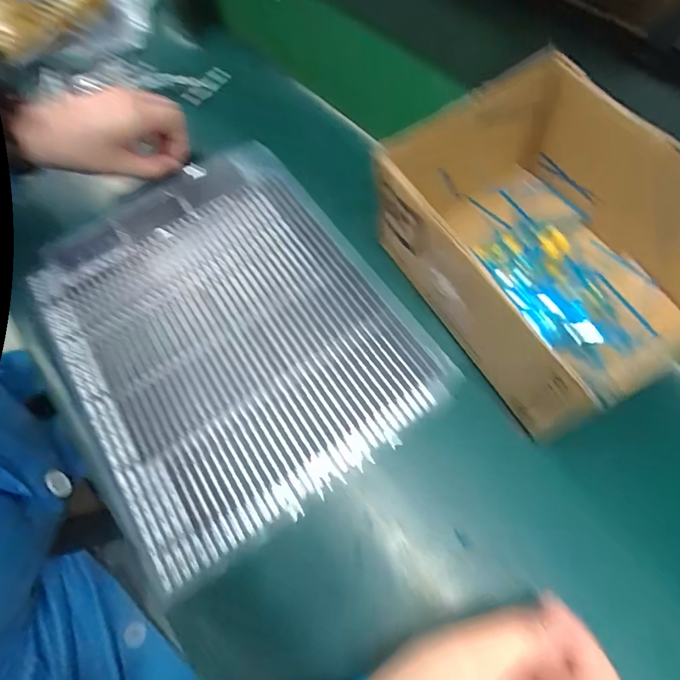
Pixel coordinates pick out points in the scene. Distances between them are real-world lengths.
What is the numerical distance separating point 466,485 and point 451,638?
0.335 feet

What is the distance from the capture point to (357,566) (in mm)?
292

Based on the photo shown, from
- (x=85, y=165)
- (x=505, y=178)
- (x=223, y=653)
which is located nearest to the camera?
(x=223, y=653)

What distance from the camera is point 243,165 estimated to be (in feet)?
1.397

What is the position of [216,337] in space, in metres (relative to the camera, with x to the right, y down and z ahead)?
(-0.098, -0.002, 0.350)

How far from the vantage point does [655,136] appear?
0.265 meters

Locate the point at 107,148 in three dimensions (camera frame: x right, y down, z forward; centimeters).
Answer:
(-20.4, -16.8, 38.6)

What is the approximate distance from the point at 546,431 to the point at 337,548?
6.26 inches

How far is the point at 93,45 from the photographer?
53.1cm

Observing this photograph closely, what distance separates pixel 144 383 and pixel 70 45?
0.474 m

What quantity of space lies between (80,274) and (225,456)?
215 millimetres

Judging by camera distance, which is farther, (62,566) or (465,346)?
(62,566)

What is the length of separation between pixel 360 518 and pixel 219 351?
163 millimetres

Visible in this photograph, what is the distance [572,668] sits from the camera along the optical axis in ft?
0.633

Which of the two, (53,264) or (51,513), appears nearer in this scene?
(51,513)

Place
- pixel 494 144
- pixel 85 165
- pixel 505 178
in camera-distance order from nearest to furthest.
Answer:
pixel 494 144, pixel 505 178, pixel 85 165

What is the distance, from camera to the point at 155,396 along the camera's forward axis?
13.05 inches

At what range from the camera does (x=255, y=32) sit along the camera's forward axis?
68.0 centimetres

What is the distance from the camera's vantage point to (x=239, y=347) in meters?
0.346

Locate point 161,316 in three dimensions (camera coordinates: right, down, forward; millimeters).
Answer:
(-147, -19, 362)

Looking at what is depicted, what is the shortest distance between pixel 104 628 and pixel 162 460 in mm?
240

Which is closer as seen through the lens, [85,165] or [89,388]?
[89,388]

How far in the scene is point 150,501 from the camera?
11.63 inches
